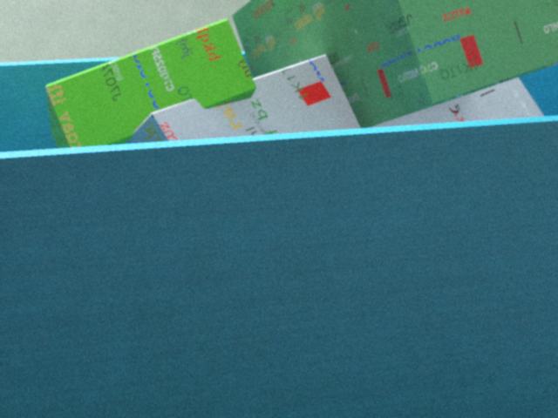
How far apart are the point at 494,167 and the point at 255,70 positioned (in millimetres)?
232

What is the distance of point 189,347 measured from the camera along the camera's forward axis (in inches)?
15.80

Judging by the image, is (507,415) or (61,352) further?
(507,415)

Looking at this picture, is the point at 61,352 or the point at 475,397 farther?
the point at 475,397

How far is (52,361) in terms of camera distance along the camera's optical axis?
38.9 cm

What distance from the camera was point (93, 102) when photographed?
48.0 centimetres

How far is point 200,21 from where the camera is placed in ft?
12.62

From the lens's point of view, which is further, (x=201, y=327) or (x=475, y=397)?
(x=475, y=397)

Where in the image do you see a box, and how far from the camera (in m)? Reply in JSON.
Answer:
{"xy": [148, 86], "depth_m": 0.484}

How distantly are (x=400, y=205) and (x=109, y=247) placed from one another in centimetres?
9.1

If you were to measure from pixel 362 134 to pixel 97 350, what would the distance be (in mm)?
102

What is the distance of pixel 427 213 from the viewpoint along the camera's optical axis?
0.42m

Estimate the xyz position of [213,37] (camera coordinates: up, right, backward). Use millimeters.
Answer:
(63, -24, -489)

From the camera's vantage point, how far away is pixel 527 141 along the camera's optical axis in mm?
421

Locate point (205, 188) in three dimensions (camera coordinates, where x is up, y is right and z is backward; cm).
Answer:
(0.6, -2.2, -39.3)

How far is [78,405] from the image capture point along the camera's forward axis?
39.4 centimetres

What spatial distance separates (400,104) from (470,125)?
73 millimetres

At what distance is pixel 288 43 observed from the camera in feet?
1.89
